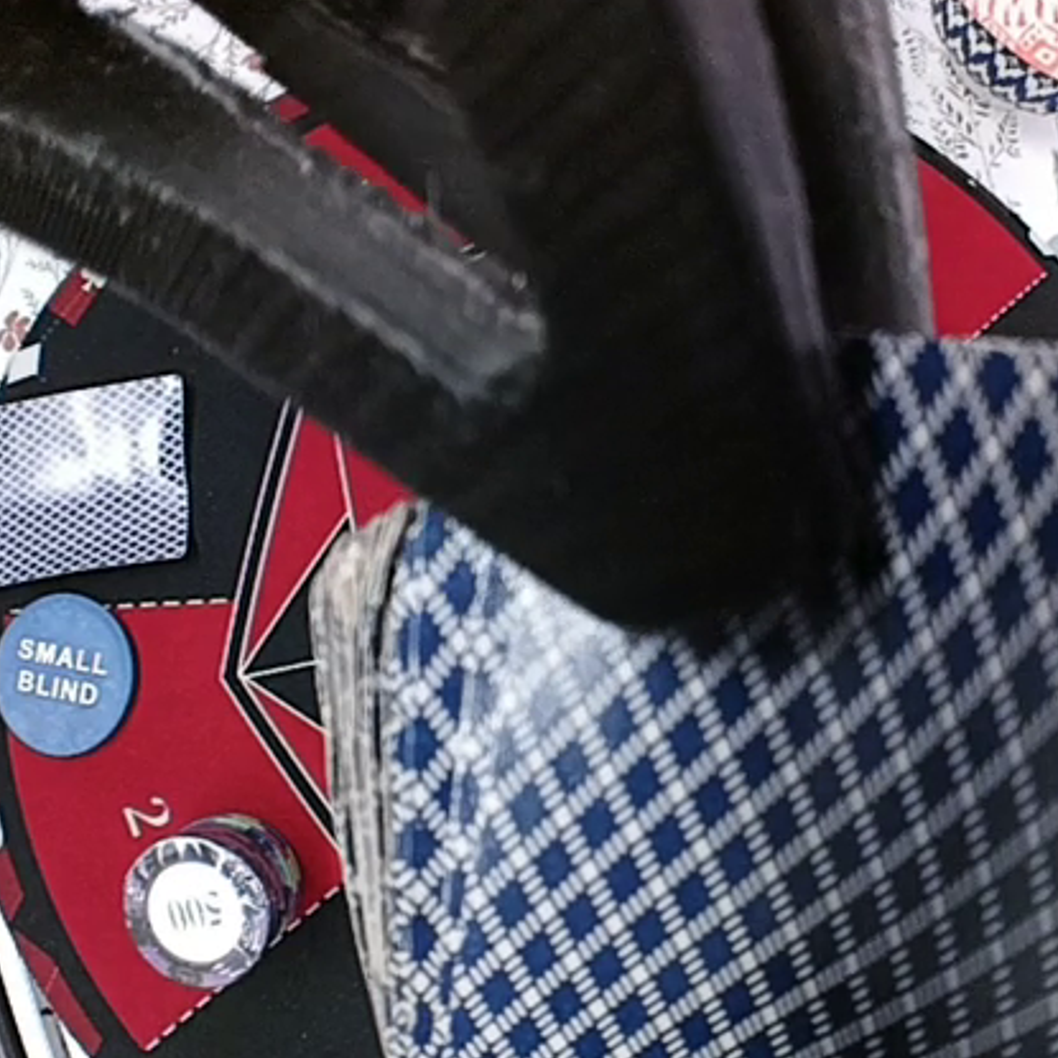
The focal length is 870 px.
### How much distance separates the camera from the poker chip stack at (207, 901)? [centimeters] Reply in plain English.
Looks like 18.9 cm.

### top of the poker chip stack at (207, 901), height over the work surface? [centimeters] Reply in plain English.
Its top is 4.0 cm up.

